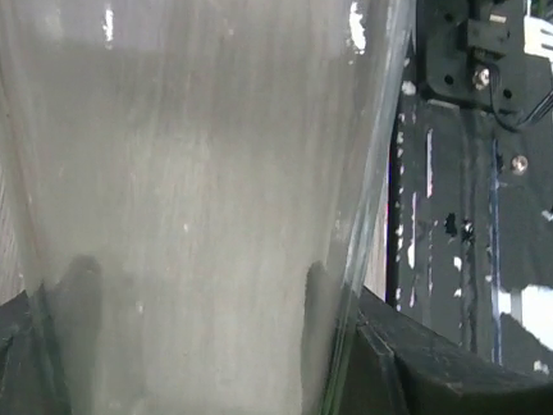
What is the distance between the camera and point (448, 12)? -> 34 cm
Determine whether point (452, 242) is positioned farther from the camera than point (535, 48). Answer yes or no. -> no
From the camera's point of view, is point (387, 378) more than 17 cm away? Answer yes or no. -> no
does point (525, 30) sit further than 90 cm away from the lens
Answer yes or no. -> no
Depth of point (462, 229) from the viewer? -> 32 cm
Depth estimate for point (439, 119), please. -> 33 cm
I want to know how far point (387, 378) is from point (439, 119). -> 28 cm
